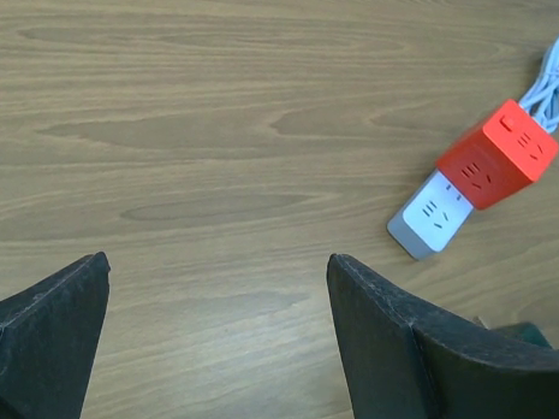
The breadth of the small adapter seen at (429,219) is about five centimetres.
The small adapter seen at (429,219) appears at a camera distance of thirty-nine centimetres.
